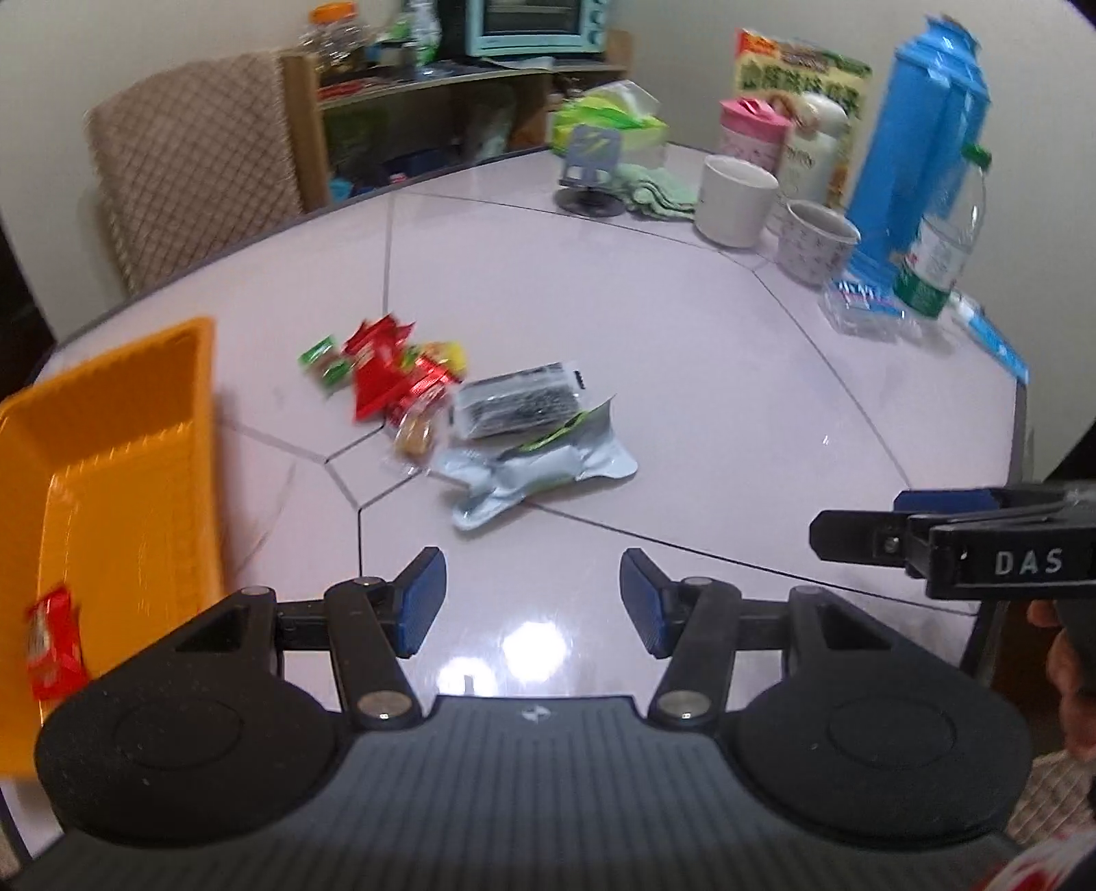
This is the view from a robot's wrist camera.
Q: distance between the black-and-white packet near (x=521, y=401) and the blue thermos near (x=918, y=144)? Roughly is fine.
49 cm
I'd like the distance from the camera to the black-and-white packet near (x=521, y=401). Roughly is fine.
31 cm
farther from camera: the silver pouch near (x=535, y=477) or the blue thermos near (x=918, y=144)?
The blue thermos
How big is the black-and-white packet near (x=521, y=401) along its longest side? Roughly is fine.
8 cm
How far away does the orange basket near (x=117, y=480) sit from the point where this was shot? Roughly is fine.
27 cm
